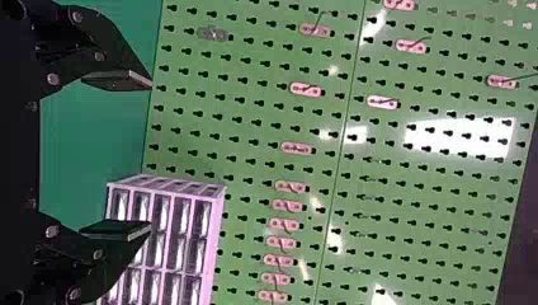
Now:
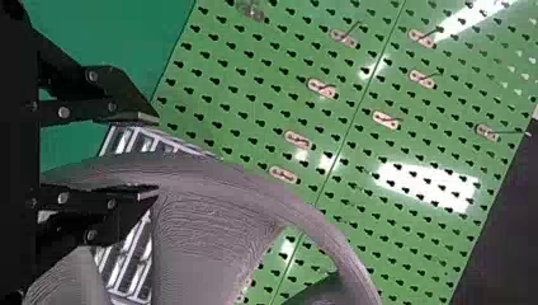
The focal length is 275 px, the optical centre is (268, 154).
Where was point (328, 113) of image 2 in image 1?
[320, 111]
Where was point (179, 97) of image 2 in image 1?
[169, 139]
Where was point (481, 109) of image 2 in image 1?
[488, 58]
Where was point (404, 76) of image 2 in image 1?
[390, 50]
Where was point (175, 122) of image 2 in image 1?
[172, 164]
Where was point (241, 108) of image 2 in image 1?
[231, 133]
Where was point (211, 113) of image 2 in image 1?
[203, 148]
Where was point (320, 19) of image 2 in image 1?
[285, 18]
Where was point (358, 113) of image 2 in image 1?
[351, 103]
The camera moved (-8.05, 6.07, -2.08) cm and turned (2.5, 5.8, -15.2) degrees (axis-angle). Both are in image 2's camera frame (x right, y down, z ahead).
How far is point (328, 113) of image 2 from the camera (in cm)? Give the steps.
Same point in image 1: (320, 111)
Lens distortion: small
Without the rotation = (320, 111) rotated by (-2.5, -5.8, 15.2) degrees = (299, 135)
Disparity in x = 299 - 328 = -29 px
Pixels from centre = 299 - 268 = 31 px
Depth = (focal length · move right - pixels from centre · move ahead) / disparity = (275 · (-8.05) - 31 · (-2.08)) / (-29) = (-2213.75 - (-64.48)) / (-29) = -2149.27 / (-29) = 74.1 cm
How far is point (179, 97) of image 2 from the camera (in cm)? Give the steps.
Same point in image 1: (169, 139)
Lens distortion: small
Without the rotation = (169, 139) rotated by (-2.5, -5.8, 15.2) degrees = (143, 120)
Disparity in x = 143 - 179 = -36 px
Pixels from centre = 143 - 268 = -125 px
Depth = (focal length · move right - pixels from centre · move ahead) / disparity = (275 · (-8.05) - (-125) · (-2.08)) / (-36) = (-2213.75 - 260) / (-36) = -2473.75 / (-36) = 68.7 cm
